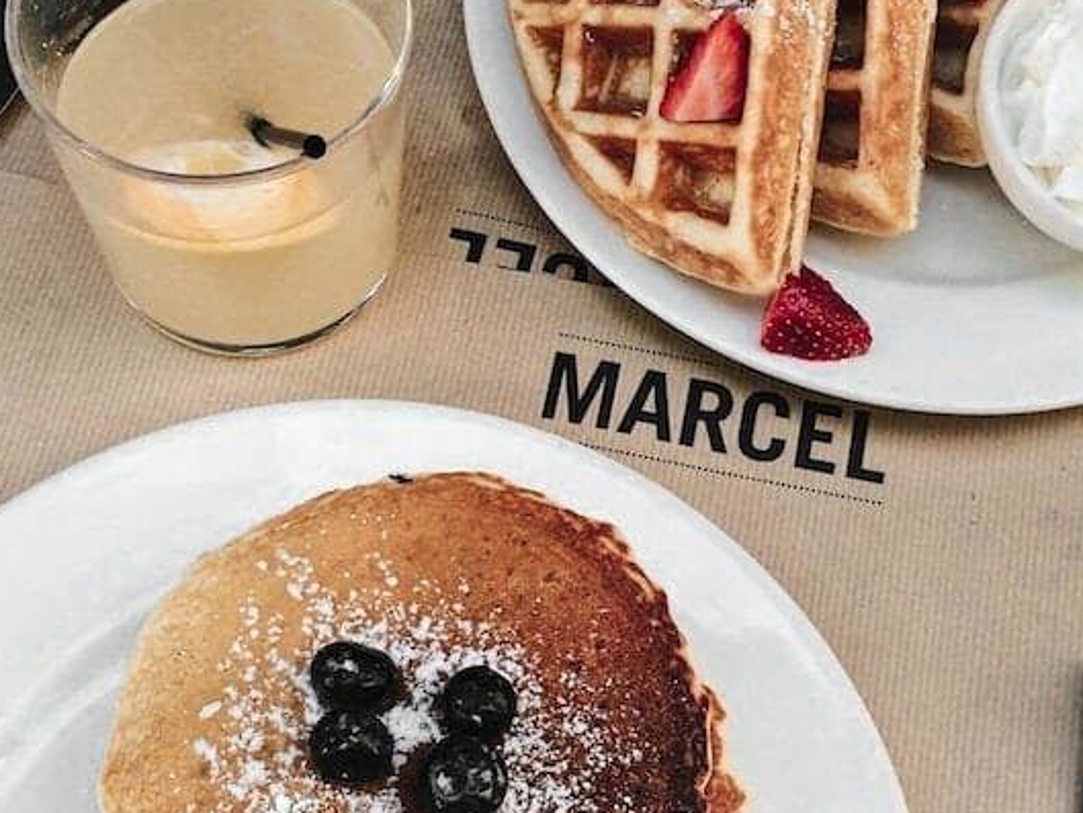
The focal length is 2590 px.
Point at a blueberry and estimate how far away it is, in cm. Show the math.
Location: (455, 783)
Opposite edges: (406, 805), (502, 762)
Size in pixels = sqrt((502 - 406)^2 + (805 - 762)^2) = 105 px
Real size: about 1.9 cm
Distance = focal length * real size / size in pixels = 2590 * 1.9 / 105 = 46.9 cm
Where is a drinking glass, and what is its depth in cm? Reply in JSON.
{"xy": [222, 95], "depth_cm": 53.2}
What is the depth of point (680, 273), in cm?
55.3
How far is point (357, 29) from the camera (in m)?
0.532
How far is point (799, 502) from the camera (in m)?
0.550
